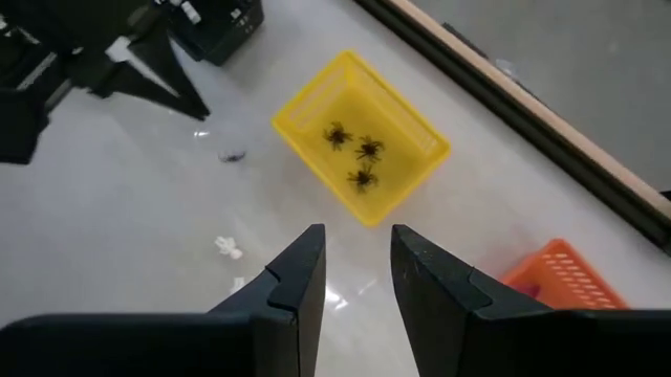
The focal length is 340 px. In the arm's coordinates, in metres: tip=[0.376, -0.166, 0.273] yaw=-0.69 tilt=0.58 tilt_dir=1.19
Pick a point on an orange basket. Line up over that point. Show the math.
Orange basket: pixel (553, 276)
Spot straight below the gripper: (393, 250)
Gap right in the picture: about 0.157 m
Gap up in the picture: about -0.027 m
Picture right, in the arm's axes = (cos(yaw), sin(yaw)) = (cos(-0.69), sin(-0.69)) = (0.771, -0.637)
Picture up, in the arm's axes = (-sin(yaw), cos(yaw)) = (0.637, 0.771)
Move = gap right * picture right + gap up * picture up = 0.157 * (0.771, -0.637) + (-0.027) * (0.637, 0.771) = (0.104, -0.121) m
New position = tip + move = (0.376, -0.166) + (0.104, -0.121) = (0.480, -0.287) m
Length of the move = sqrt(0.104^2 + (-0.121)^2) = 0.160 m
Already lined up (within 0.02 m)? 0.160 >= 0.02, so no
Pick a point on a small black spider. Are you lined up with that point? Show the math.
Small black spider: pixel (337, 135)
Spot straight below the gripper: (393, 250)
Gap right in the picture: about -0.059 m
Gap up in the picture: about 0.129 m
Picture right, in the arm's axes = (cos(yaw), sin(yaw)) = (cos(-0.69), sin(-0.69)) = (0.771, -0.637)
Picture up, in the arm's axes = (-sin(yaw), cos(yaw)) = (0.637, 0.771)
Move = gap right * picture right + gap up * picture up = -0.059 * (0.771, -0.637) + 0.129 * (0.637, 0.771) = (0.037, 0.137) m
New position = tip + move = (0.376, -0.166) + (0.037, 0.137) = (0.413, -0.029) m
Length of the move = sqrt(0.037^2 + 0.137^2) = 0.142 m
Lined up (within 0.02 m)? 0.142 >= 0.02, so no
